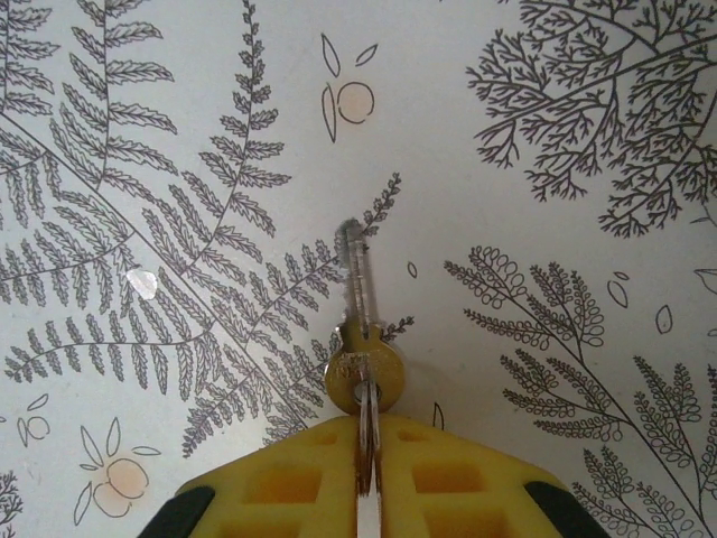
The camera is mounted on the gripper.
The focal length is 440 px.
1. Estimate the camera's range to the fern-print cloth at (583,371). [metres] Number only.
0.087
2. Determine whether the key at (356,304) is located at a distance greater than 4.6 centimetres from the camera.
Yes
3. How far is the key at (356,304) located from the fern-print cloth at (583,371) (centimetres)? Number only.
4.7
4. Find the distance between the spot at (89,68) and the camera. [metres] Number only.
0.086
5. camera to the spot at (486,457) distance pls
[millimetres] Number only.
70
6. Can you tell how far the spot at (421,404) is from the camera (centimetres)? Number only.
9.2
